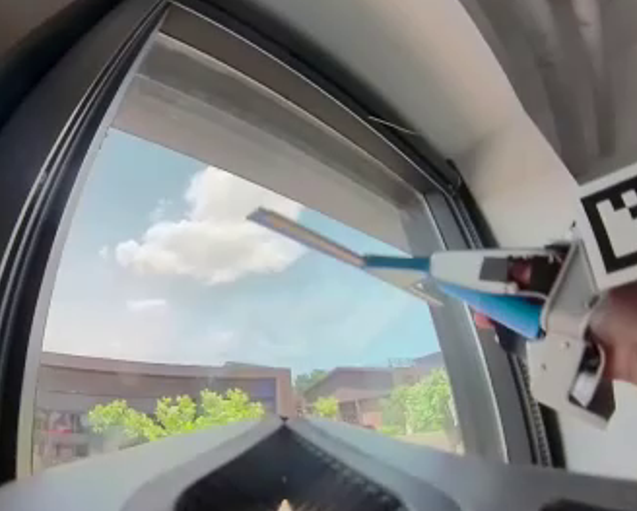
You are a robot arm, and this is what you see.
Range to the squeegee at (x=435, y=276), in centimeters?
25.4 centimeters from the camera.
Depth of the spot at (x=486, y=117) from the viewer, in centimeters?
That's 73.0 centimeters.
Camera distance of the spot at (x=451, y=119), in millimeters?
It's about 727 millimeters away.
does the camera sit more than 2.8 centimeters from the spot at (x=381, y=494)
yes
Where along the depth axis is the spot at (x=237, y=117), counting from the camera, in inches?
The camera is 19.5 inches from the spot at (x=237, y=117).
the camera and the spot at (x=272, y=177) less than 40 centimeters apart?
no
